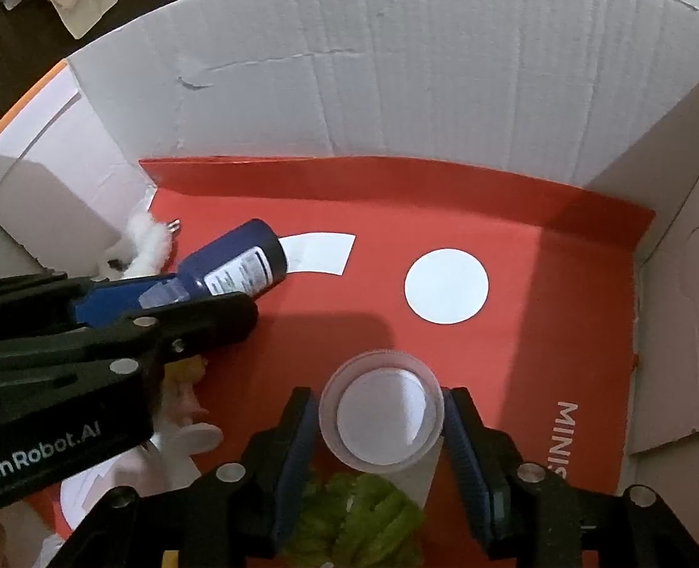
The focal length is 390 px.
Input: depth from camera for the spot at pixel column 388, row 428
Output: 0.114 metres.
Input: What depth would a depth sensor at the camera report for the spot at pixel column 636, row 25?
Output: 0.077 metres.
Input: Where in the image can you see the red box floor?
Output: column 537, row 352
